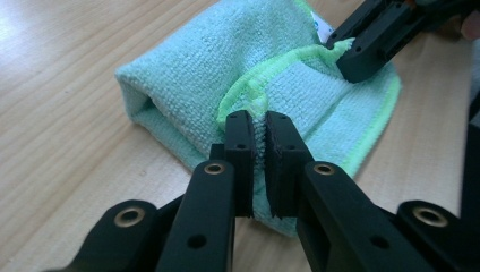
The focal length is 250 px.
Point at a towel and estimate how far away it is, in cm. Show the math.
Pixel: (246, 59)
Endpoints: (177, 31), (358, 167)
Apparent size = sqrt((358 - 177)**2 + (167 - 31)**2) = 226 px
Physical size ~ 9.9 cm
Depth = focal length * physical size / apparent size = 250 * 9.9 / 226 = 11.0 cm
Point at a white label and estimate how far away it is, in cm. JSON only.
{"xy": [324, 30], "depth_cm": 14.8}
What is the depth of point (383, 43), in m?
0.13
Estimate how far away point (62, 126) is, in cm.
12.7
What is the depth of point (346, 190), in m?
0.07
